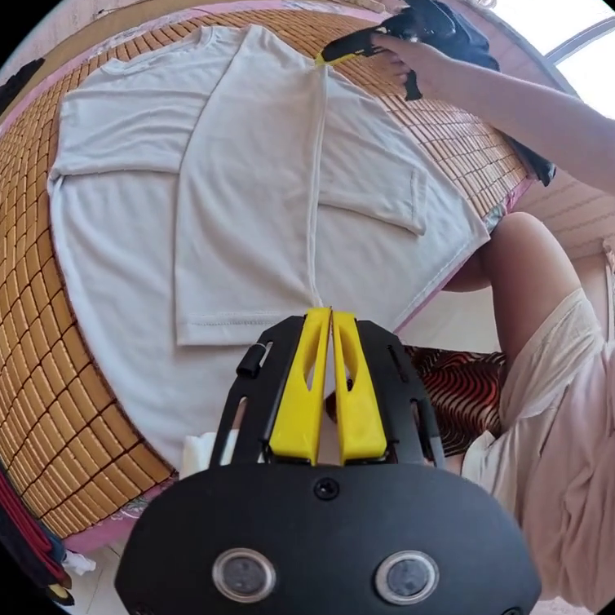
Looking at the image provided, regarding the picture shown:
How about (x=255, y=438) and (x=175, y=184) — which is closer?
(x=255, y=438)

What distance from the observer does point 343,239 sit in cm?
20.1

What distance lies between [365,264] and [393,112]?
27.7 cm

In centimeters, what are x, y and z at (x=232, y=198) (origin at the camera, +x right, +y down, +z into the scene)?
(-6.6, -9.1, 17.8)

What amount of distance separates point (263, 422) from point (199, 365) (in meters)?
0.111

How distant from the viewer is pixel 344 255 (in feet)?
0.652

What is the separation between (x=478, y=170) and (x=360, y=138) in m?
0.254

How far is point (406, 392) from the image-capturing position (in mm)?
72

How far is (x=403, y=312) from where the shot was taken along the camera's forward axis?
0.684 feet

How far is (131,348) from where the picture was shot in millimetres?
144

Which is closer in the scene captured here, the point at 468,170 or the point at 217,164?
the point at 217,164

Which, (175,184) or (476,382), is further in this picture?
(476,382)

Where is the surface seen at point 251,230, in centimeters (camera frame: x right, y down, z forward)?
(-4.6, -6.2, 18.0)

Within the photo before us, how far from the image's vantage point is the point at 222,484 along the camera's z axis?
0.047 m

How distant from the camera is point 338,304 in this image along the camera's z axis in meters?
0.191

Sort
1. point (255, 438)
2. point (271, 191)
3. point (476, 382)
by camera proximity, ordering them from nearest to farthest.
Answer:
point (255, 438)
point (271, 191)
point (476, 382)

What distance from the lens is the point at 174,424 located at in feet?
0.464

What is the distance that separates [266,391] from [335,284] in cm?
13.2

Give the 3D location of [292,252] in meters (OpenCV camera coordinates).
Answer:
(-0.013, -0.045, 0.187)

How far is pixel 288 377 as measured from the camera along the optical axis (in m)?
0.082

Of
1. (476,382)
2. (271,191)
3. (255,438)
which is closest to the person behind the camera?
(255,438)

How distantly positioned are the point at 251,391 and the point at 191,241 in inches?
5.54

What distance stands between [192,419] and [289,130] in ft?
0.925
